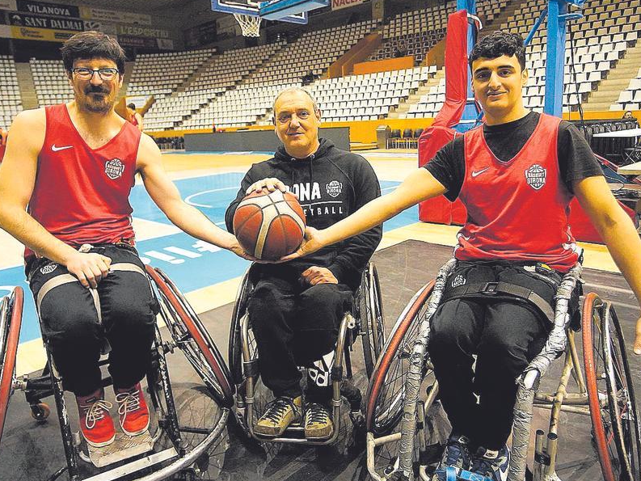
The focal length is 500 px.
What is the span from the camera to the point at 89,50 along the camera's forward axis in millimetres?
1871

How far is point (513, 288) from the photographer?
5.12ft

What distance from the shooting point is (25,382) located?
2.07 m

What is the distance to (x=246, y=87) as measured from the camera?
75.5ft

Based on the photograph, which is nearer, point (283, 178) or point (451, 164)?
point (451, 164)

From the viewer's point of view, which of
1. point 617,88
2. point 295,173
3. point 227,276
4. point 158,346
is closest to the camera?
point 158,346

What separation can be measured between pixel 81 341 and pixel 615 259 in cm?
177

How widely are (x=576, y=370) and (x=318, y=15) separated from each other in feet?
81.0

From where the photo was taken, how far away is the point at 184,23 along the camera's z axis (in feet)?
89.9

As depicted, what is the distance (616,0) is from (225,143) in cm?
1345

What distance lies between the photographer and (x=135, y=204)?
309 inches

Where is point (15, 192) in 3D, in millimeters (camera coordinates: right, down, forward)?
(-1132, -178, 1886)

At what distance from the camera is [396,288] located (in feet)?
12.0

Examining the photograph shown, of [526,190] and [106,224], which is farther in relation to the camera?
[106,224]

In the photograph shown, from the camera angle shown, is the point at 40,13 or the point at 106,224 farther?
the point at 40,13

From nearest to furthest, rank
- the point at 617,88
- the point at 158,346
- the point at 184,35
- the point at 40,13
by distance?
the point at 158,346 → the point at 617,88 → the point at 40,13 → the point at 184,35

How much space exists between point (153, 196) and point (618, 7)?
16982 millimetres

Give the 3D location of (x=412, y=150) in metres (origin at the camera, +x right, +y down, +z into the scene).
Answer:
(2.72, -2.64, 14.62)

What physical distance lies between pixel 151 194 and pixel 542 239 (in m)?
1.62

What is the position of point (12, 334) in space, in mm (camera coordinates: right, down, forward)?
(-1000, 305, 1654)

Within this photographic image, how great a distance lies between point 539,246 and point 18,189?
6.20 feet

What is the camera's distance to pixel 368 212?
1915 mm

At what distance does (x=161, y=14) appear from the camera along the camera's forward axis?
86.2 ft
